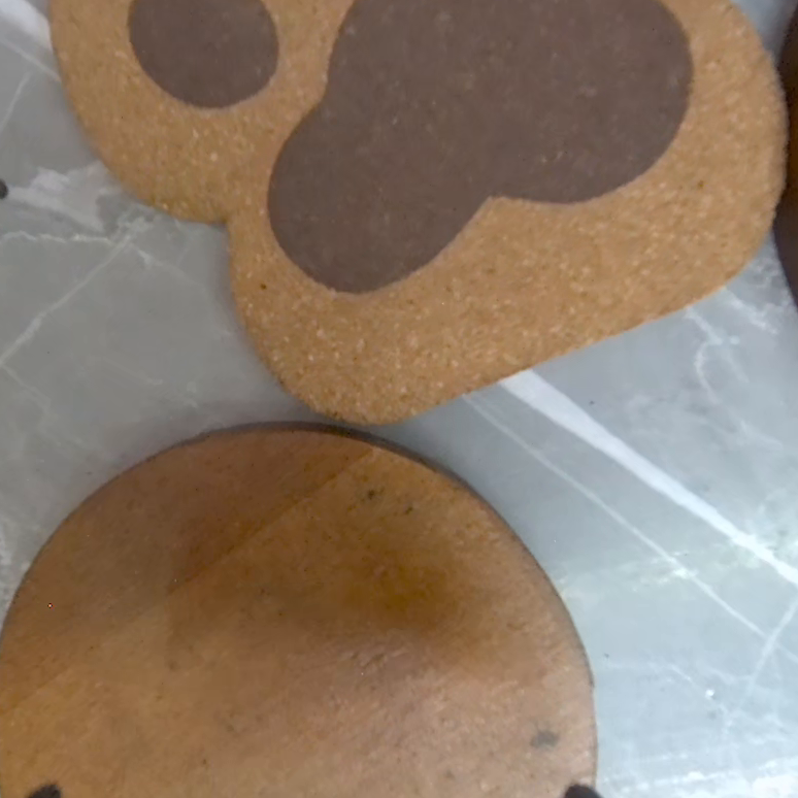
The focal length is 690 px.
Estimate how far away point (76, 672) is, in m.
0.126
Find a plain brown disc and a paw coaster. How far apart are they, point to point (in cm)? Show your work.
Plain brown disc: at (292, 680), depth ≈ 12.3 cm
Paw coaster: at (409, 48), depth ≈ 11.1 cm
Offset across the image ≈ 10.0 cm
Depth offset = 12.3 - 11.1 = 1.2 cm
Distance = √(offset across the image² + depth offset²) = √(10.0² + 1.2²) = 10.1 cm
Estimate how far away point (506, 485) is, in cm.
12.5
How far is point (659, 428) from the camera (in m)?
0.121
